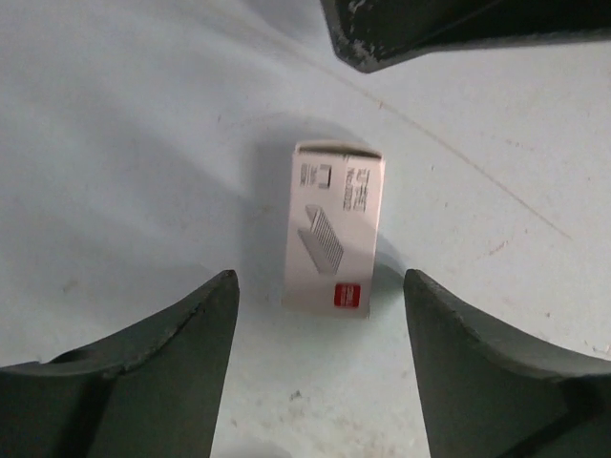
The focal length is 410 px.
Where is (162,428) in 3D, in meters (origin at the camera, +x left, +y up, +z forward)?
(0.028, -0.039, 0.081)

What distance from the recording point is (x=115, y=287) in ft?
0.54

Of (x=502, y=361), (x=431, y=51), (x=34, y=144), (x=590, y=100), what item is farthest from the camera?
(x=34, y=144)

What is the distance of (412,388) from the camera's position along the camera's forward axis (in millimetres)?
157

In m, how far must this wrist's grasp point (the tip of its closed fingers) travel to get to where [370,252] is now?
0.02

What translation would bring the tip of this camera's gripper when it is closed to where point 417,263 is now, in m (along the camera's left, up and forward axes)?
(-0.036, 0.005, 0.001)

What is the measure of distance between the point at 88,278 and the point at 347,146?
4.45 inches

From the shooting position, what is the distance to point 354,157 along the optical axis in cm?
13.3

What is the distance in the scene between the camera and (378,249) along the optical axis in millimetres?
151

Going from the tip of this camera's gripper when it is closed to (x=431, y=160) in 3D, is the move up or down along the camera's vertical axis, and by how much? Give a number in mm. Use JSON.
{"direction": "up", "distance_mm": 43}

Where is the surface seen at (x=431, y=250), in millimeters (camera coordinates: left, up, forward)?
(-47, -8, 149)

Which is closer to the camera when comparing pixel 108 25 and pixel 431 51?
pixel 431 51

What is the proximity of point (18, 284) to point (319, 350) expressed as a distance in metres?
0.12

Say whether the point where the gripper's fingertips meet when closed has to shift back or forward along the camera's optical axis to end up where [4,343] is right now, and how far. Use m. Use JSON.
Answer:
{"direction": "forward", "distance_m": 0.023}

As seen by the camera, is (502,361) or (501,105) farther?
(501,105)

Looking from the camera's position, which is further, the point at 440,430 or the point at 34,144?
the point at 34,144

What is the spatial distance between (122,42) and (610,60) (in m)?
0.17

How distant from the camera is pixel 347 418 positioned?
16.1cm

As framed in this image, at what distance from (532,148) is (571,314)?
0.06 meters

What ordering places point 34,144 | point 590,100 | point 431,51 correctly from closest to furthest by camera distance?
1. point 431,51
2. point 590,100
3. point 34,144

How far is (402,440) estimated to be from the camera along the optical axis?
0.16 m

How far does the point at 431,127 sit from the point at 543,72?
0.04 meters

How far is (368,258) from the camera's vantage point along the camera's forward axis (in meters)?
0.14

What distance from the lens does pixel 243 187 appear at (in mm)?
154

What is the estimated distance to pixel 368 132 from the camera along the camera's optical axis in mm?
146

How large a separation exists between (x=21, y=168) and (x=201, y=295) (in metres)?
0.10

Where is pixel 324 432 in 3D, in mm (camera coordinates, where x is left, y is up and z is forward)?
(-8, -81, 163)
